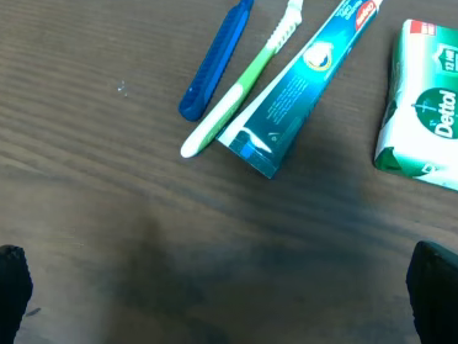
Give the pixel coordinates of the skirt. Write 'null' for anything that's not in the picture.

null

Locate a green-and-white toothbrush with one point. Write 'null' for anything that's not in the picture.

<261, 62>

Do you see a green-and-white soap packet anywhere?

yes

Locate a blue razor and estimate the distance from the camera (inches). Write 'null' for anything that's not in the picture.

<218, 41>, 9.4 inches

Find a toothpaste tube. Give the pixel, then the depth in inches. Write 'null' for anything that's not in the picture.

<305, 73>, 8.4 inches

